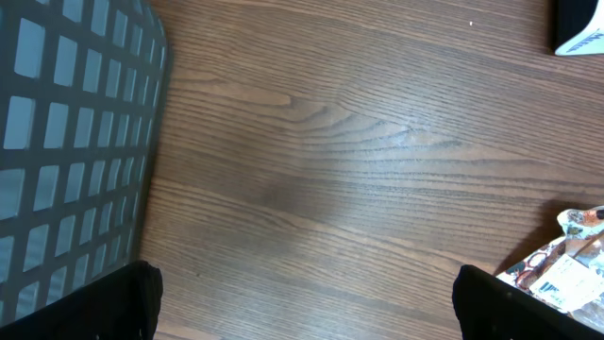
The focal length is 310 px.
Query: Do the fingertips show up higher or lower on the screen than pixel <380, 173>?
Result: lower
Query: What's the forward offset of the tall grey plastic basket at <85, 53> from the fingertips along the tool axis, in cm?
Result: about 13.1 cm
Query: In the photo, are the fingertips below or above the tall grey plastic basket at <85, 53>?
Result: below
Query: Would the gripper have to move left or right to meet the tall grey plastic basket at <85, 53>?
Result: left
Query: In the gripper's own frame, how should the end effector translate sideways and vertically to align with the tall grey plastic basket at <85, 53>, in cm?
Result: 13.6 cm left, then 5.5 cm up
